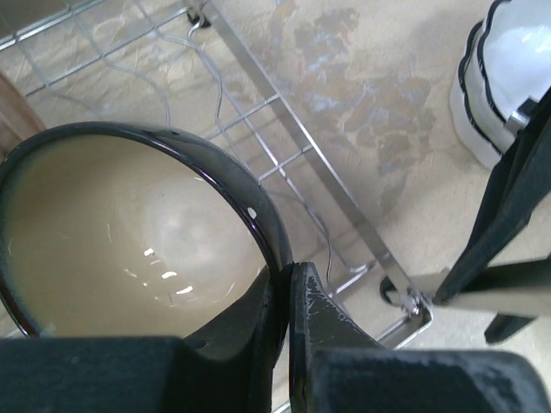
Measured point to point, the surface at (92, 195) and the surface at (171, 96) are 6 inches apart.
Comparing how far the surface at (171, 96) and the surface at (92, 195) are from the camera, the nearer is the surface at (92, 195).
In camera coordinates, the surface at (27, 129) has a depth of 8 inches.
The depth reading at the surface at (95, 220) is 6 inches.
